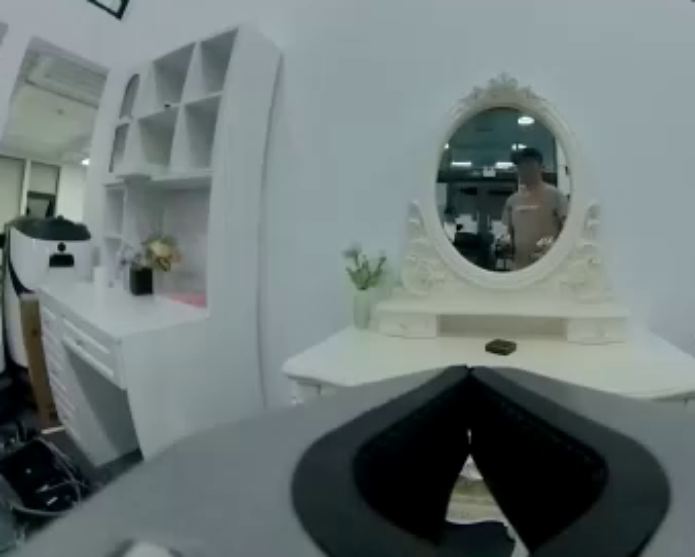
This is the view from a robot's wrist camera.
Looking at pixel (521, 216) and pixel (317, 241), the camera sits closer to pixel (521, 216).
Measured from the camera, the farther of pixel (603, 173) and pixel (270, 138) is pixel (270, 138).
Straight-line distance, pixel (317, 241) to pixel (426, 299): 0.504 meters.
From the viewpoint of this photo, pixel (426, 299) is 1.043 meters away.
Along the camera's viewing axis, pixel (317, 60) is 1.228 meters out.
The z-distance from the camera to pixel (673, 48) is 0.508 meters.
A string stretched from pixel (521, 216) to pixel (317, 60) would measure 1.114 meters.
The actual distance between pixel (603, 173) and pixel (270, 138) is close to 1.379 meters.
